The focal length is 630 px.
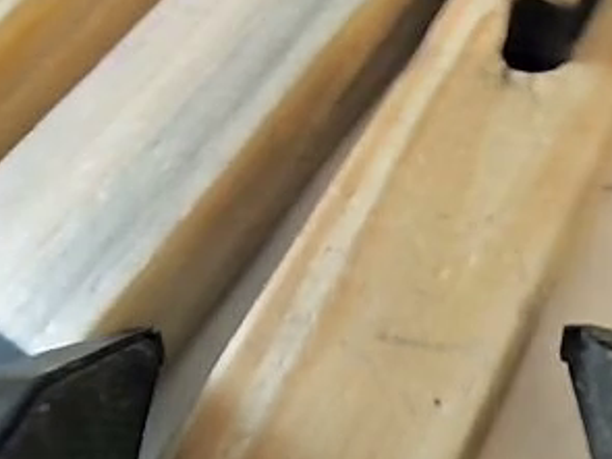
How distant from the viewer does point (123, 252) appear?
0.104m

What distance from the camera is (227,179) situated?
4.28 inches

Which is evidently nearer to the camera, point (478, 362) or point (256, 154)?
point (478, 362)

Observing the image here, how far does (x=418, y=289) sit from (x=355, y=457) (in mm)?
27

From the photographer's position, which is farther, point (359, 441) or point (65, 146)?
point (65, 146)

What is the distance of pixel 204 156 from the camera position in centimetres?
11.0

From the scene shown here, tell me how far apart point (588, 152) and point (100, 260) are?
8.0 cm

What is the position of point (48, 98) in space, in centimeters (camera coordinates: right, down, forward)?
(-4.7, -2.3, 12.7)

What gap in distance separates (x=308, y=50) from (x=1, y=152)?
5.8cm

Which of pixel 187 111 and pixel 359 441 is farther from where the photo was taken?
pixel 187 111

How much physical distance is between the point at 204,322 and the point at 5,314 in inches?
1.34

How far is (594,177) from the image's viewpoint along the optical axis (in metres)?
0.100

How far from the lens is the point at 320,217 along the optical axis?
104mm

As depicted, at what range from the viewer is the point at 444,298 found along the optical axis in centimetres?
9.3

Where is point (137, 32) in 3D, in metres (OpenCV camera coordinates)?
(-0.030, -0.036, 0.126)

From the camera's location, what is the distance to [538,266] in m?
0.093

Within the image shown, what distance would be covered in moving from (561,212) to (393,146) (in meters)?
0.030

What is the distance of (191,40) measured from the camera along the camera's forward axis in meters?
0.123

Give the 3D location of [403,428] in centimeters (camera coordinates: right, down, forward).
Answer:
(1.3, 2.8, 8.4)

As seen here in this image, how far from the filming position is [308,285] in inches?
3.85
